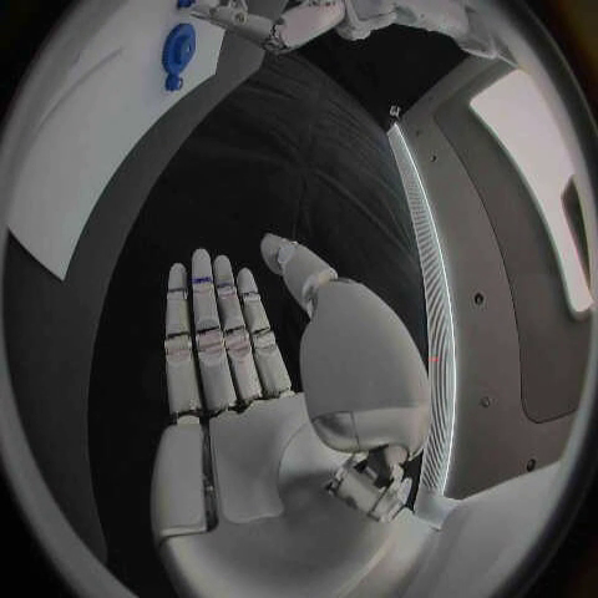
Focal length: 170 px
Along the viewing direction, how far away is the spot at pixel x=314, y=122? No need to be exact. 43 inches
If I'm looking through this camera, how far away is the spot at pixel x=270, y=140? No need to be exact. 32 inches
I'm trying to figure out if the spot at pixel x=404, y=256 or the spot at pixel x=298, y=111 is closer to the camera. Which? the spot at pixel x=298, y=111
From this vantage point, how far off is the spot at pixel x=422, y=259? No need to be exact. 55 inches
So how far away from us is the spot at pixel x=349, y=228 in this picture? No need to be exact. 38 inches
How far from the camera would you say the spot at pixel x=376, y=203 is? No need to be exact. 48 inches
